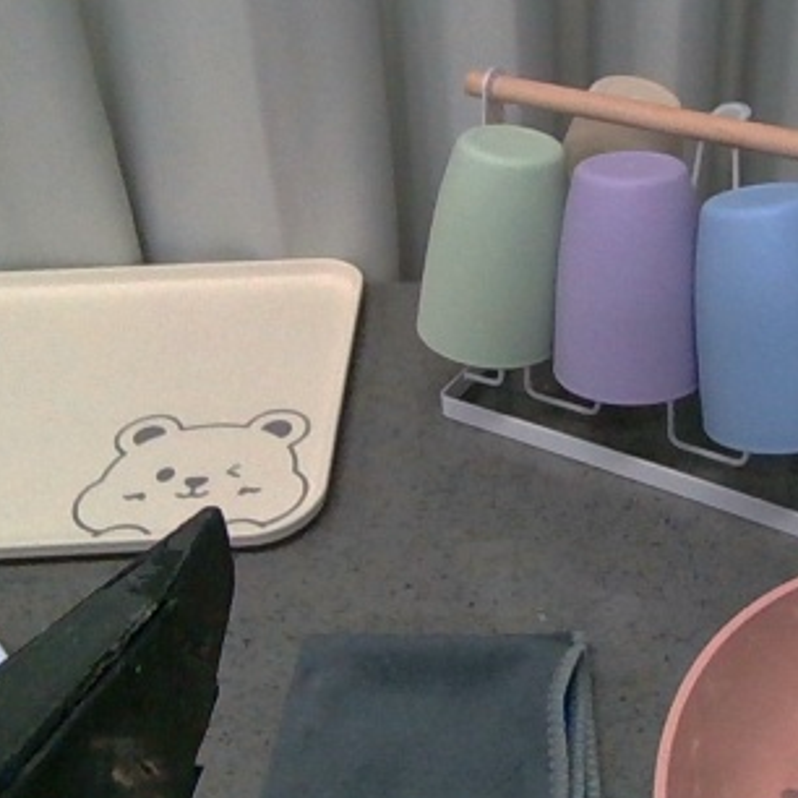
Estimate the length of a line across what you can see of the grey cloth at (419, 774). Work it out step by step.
Physical span ≈ 12.4 cm
Edges: (269, 774), (598, 774)
Apparent span = 598 - 269 = 329 px
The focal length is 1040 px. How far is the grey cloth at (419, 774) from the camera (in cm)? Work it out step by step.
Distance = focal length × physical span / apparent span = 1040 × 12.4 / 329 = 39.2 cm
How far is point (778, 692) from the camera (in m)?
0.348
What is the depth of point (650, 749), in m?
0.405
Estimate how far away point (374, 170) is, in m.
0.709
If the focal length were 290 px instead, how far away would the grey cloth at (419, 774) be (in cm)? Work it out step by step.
Distance = focal length × physical span / apparent span = 290 × 12.4 / 329 = 10.9 cm
